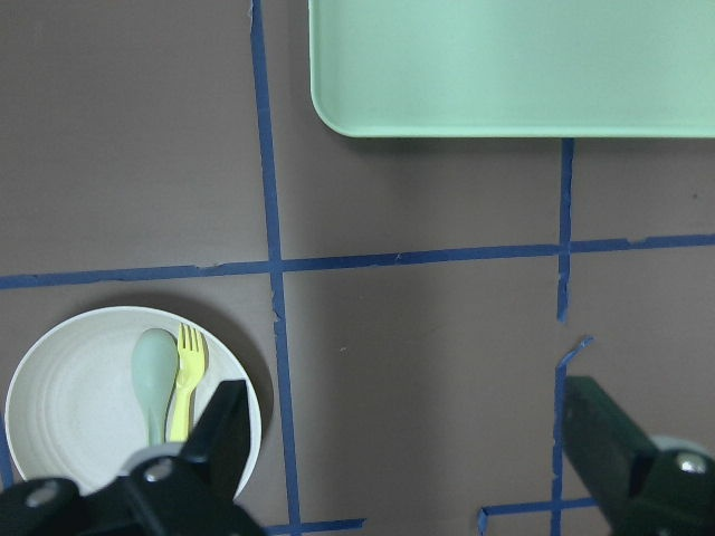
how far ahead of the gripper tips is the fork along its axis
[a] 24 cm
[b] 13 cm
[a]
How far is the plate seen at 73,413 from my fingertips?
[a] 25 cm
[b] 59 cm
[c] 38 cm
[c]
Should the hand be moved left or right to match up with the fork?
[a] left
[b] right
[a]
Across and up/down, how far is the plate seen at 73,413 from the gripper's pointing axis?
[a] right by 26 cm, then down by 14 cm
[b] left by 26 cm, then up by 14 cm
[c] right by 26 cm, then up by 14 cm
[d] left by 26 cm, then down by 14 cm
[d]
